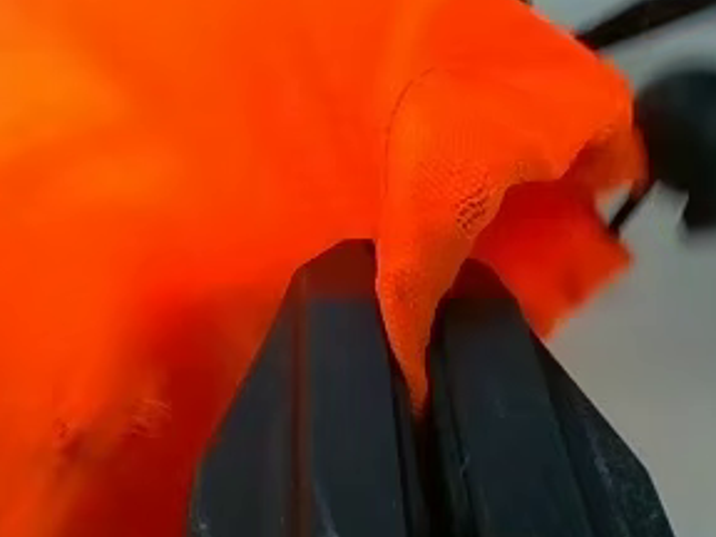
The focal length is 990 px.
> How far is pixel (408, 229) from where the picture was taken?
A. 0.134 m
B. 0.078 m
B
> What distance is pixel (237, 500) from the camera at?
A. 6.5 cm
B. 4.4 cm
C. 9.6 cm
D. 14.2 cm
A
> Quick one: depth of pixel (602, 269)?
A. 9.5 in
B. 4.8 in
B
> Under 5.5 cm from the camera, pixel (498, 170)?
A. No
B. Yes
A
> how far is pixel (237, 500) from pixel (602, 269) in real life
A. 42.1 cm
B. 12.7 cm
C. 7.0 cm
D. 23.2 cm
C
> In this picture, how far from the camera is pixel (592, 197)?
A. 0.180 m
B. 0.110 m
B
